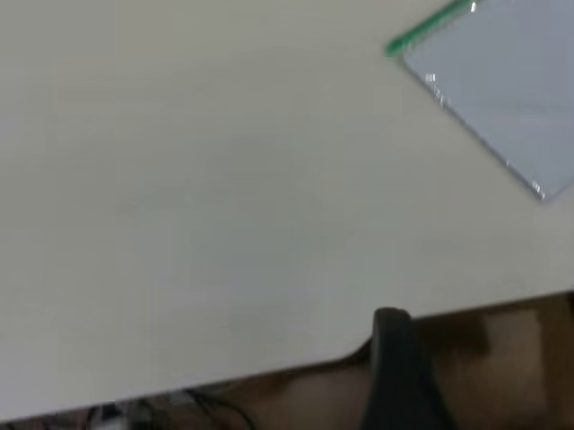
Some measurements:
[request] Can you tell how far the spot at [508, 121] is from the camera in millimetres?
[reply] ~586 millimetres.
[request] Does the bag at [511, 99] lie beyond 1000 millimetres of the camera? Return a boolean.
[reply] False
[request] How much distance separates the camera from the spot at [428, 312] in millimetres?
[reply] ~522 millimetres.
[request] For this image, determine the depth of the spot at [197, 319]. I need it in millimetres.
[reply] ~516 millimetres.
[request] Give the depth of the spot at [47, 384] relative to the camera. I need it in millimetres.
[reply] ~495 millimetres.
[request] Next, the distance between the spot at [428, 312] and the bag at [511, 99]. I need it in millimetres.
[reply] ~252 millimetres.
[request] What is the Euclidean distance between the spot at [197, 319] and the spot at [374, 280] in millimetres?
[reply] ~172 millimetres.
[request] Would you say the spot at [374, 280] lies more than 200 millimetres from where the camera is? Return a boolean.
[reply] True
